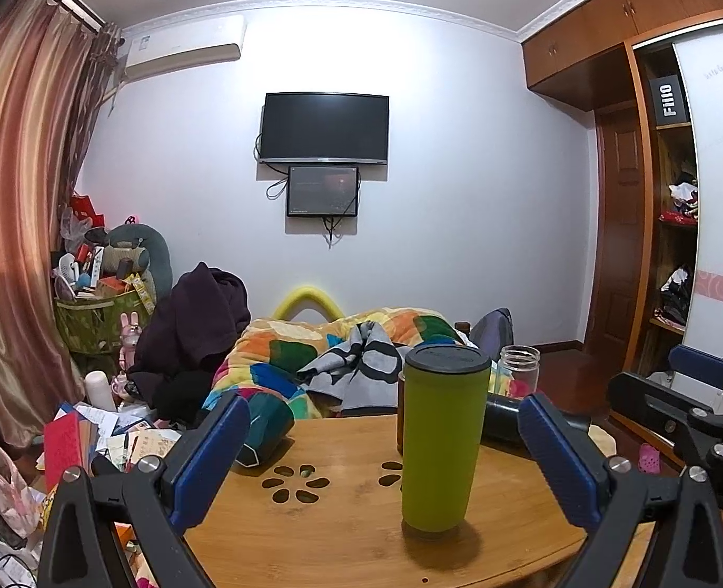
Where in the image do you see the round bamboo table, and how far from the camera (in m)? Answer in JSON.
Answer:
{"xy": [333, 558], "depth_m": 0.216}

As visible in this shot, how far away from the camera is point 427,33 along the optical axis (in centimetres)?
167.5

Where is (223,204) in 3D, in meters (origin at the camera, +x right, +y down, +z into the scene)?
(-0.829, -0.533, 1.765)

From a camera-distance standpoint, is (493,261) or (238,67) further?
(493,261)

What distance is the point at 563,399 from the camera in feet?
5.323

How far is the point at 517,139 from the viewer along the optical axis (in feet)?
6.312

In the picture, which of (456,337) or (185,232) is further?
(185,232)

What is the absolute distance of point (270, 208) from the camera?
1.815 m

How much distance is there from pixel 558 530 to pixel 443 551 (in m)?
0.122

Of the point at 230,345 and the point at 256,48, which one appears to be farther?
the point at 256,48

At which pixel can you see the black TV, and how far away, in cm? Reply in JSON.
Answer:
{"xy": [325, 126], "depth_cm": 169.1}

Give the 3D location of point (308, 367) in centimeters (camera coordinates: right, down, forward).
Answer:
(-13.2, 18.1, 78.5)

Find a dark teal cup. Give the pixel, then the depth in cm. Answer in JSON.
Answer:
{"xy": [267, 429], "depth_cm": 36.2}

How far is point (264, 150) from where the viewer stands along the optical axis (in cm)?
167.7

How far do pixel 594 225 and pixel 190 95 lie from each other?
10.222 ft

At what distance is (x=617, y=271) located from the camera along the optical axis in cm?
187.7

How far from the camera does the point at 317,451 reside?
395mm

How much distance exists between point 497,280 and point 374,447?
1965 millimetres

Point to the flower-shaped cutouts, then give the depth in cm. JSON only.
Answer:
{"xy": [296, 487], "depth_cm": 31.8}

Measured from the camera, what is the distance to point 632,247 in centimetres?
171.3

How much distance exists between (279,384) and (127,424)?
46.0 centimetres

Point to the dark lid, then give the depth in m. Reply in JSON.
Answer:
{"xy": [447, 360], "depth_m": 0.226}
